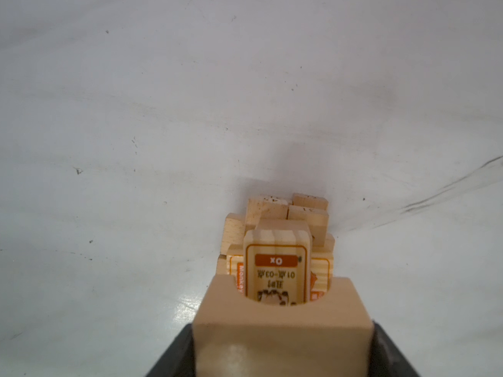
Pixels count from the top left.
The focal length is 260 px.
- the top brick at x=276, y=268 above/below tool axis (wrist cam): Up by 0.009 metres
- the top brick at x=276, y=268 distance along gripper axis: 0.025 metres
